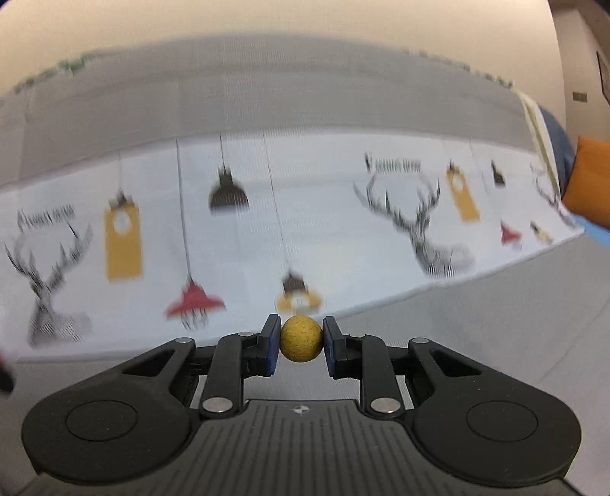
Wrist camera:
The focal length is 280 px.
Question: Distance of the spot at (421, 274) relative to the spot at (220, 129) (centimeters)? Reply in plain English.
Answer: Between the spot at (220, 129) and the spot at (421, 274), the distance is 38.8 centimetres.

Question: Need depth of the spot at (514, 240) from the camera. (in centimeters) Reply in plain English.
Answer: In this image, the depth of the spot at (514, 240) is roughly 50.1 centimetres.

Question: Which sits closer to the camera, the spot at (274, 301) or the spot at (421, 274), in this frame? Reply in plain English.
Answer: Between the spot at (274, 301) and the spot at (421, 274), the one that comes first in depth is the spot at (274, 301).

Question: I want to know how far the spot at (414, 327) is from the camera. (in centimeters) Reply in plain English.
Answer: The camera is separated from the spot at (414, 327) by 30.7 centimetres.

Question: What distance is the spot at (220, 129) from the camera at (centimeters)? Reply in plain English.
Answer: The estimated depth of the spot at (220, 129) from the camera is 40.4 centimetres.

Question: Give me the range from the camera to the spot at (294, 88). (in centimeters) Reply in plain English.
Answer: The depth of the spot at (294, 88) is 43.5 centimetres.

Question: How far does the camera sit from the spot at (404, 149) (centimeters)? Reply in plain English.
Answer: From the lens, the spot at (404, 149) is about 49.2 centimetres away.

